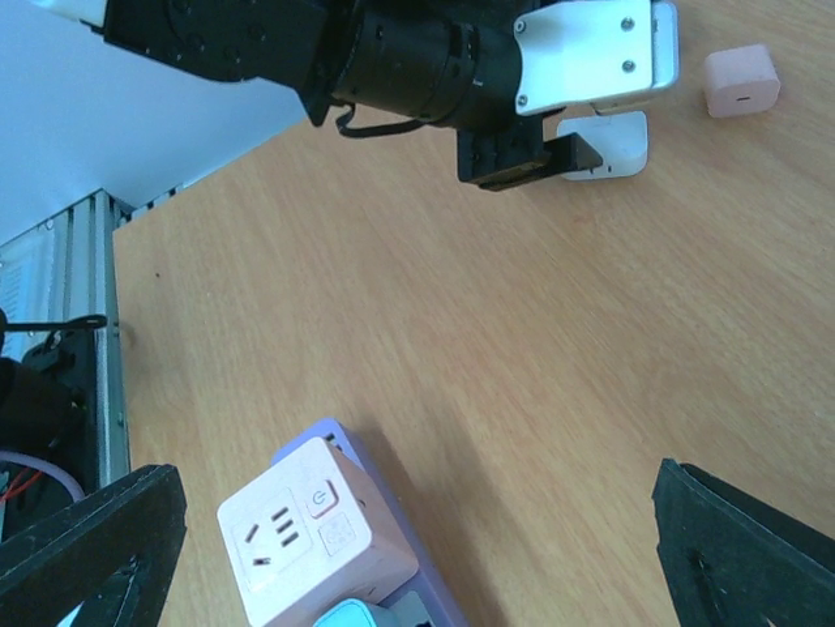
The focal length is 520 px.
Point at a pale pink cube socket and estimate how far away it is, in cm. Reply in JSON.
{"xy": [740, 75], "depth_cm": 35.7}
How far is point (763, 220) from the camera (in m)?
0.322
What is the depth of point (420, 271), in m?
0.389
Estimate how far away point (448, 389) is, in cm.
32.8
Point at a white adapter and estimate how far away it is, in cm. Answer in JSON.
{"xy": [315, 541], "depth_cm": 20.8}
